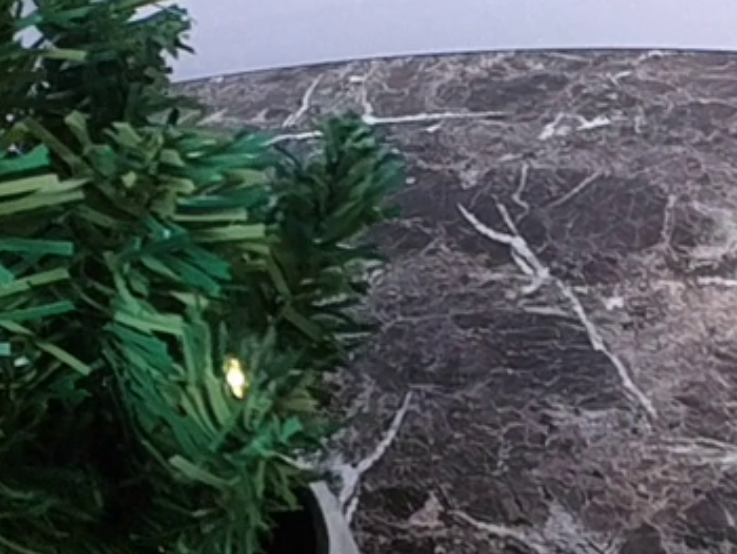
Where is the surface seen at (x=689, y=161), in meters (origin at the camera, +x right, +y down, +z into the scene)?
(0.171, -0.065, 0.358)

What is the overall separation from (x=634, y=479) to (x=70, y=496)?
0.683 feet

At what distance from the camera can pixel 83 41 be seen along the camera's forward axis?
10.3 cm

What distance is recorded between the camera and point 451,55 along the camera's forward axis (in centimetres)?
52.2

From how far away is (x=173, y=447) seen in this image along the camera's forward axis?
11.2 centimetres

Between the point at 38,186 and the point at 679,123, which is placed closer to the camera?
the point at 38,186

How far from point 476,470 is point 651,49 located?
0.320m

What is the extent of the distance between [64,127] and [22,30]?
16 millimetres

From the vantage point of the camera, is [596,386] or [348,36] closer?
[596,386]

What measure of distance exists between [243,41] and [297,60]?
59 mm

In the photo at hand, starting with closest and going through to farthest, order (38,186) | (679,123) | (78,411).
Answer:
(38,186)
(78,411)
(679,123)

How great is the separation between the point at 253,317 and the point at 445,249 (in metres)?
0.269

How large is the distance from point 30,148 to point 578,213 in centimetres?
30.7

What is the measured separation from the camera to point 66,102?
99 millimetres

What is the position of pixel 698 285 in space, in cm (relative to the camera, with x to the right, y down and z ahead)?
(14.7, 0.1, 30.0)

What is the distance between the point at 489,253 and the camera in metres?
0.359

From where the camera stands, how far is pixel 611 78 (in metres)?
0.434

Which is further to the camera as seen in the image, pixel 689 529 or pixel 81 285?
pixel 689 529

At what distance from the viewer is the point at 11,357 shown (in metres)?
0.099

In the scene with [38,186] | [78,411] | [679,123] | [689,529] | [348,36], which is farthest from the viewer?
[348,36]

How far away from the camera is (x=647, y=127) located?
0.388 metres

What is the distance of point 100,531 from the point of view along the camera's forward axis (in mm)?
117

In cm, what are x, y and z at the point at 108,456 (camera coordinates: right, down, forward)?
(-4.7, 3.2, 12.2)
